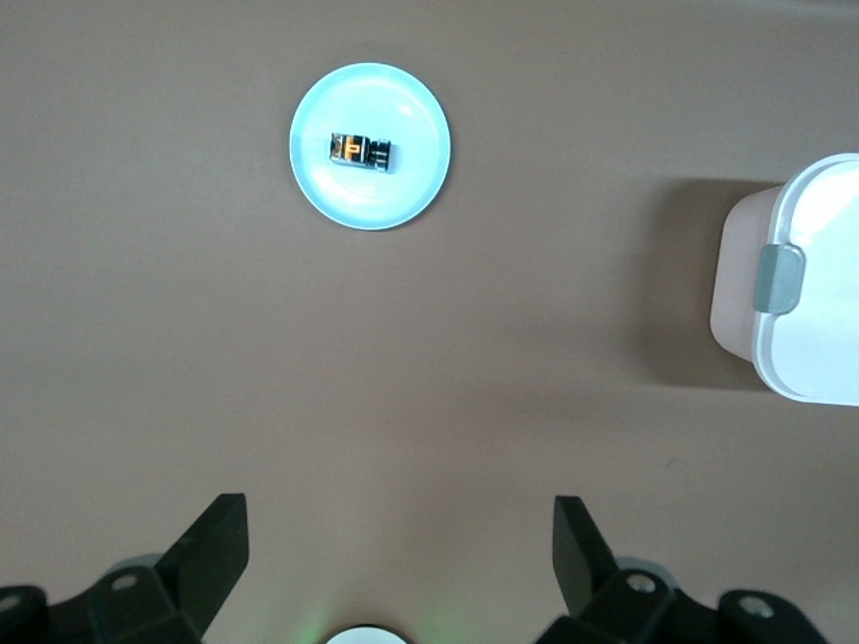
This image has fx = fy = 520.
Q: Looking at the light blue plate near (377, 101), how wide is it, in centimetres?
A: roughly 18.4 cm
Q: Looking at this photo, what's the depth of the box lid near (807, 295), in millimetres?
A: roughly 492 mm
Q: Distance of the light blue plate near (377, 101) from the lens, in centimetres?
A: roughly 59.8 cm
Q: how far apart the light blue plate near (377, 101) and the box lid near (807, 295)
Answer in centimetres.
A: roughly 49.2 cm
